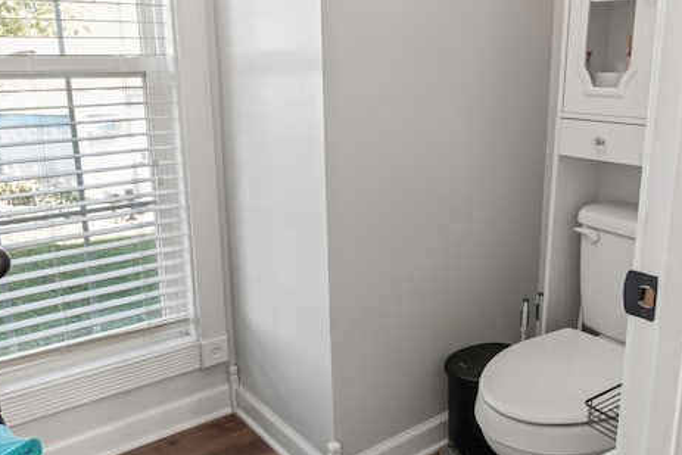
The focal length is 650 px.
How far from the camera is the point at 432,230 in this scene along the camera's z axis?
196 cm

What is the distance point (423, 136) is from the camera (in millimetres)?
1864

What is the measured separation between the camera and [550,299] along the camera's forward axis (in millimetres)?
2093

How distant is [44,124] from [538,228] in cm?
161

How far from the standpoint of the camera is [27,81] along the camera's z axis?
1.90 metres

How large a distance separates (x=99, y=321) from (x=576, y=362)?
4.77 feet

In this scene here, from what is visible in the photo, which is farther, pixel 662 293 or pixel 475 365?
pixel 475 365

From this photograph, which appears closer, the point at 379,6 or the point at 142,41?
the point at 379,6

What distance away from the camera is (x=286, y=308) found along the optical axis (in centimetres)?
203

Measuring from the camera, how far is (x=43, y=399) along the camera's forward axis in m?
2.04

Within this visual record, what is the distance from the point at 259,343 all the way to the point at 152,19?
3.58 ft

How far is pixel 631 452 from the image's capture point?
0.90 meters

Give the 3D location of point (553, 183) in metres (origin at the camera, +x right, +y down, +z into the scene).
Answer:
(0.66, -0.14, 2.00)

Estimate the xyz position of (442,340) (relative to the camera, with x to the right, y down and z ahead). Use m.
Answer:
(0.33, 0.36, 2.08)

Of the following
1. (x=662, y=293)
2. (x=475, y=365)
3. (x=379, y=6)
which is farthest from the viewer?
(x=475, y=365)

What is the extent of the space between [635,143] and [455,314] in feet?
2.50

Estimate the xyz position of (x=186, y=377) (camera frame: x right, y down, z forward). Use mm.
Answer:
(-532, 519, 2325)

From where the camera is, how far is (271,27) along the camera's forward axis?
183 centimetres

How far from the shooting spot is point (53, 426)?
211 cm

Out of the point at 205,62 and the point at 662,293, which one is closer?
the point at 662,293

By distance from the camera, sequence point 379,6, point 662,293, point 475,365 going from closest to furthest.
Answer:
point 662,293 → point 379,6 → point 475,365

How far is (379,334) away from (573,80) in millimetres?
939

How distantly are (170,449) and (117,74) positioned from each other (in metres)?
1.22
